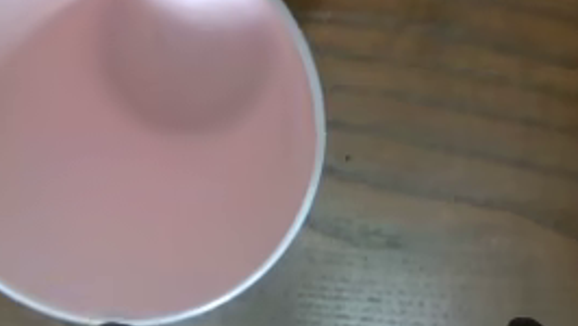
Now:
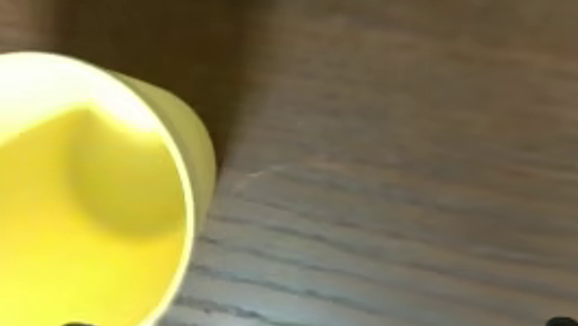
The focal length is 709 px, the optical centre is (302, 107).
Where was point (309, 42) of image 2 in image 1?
out of view
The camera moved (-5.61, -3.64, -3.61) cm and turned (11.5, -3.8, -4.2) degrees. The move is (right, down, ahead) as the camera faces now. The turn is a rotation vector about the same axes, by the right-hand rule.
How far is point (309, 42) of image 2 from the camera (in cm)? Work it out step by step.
Same point in image 1: out of view, so can't triangulate
Estimated depth ≈ 24.4 cm
